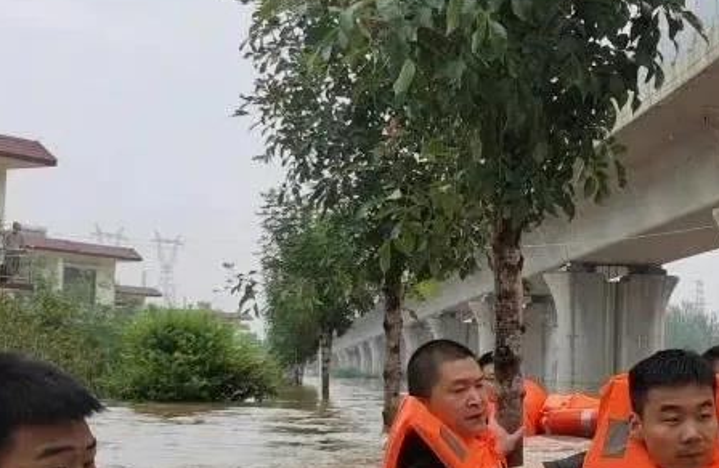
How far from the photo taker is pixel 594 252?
28.0 meters

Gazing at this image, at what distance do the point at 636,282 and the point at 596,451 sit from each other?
26038 millimetres

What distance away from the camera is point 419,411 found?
680 centimetres

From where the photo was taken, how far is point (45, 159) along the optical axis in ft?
100

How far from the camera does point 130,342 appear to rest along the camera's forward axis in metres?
23.3

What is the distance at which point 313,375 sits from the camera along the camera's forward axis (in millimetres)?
76020

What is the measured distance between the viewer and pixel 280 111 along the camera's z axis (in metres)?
13.1

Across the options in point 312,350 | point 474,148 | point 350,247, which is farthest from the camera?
point 312,350

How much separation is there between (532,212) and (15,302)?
17745 millimetres

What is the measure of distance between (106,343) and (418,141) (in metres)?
20.0

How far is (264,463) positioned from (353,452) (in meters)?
1.64

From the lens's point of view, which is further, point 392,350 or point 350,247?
point 392,350

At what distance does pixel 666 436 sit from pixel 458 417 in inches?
69.4

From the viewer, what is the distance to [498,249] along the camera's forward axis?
8054 millimetres

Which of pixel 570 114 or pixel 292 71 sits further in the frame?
pixel 292 71

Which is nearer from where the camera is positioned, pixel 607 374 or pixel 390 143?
pixel 390 143

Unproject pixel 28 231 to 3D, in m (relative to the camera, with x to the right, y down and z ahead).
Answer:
(-10.80, -0.05, 42.73)

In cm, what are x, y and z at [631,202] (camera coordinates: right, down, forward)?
(513, -59, 2400)

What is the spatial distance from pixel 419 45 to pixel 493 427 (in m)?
2.32

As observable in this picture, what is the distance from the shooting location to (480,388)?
6829 millimetres

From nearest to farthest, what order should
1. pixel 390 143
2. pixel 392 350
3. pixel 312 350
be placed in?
pixel 390 143, pixel 392 350, pixel 312 350

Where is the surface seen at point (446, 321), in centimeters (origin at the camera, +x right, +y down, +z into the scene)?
(374, 374, 5466)

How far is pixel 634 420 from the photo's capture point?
17.7 ft
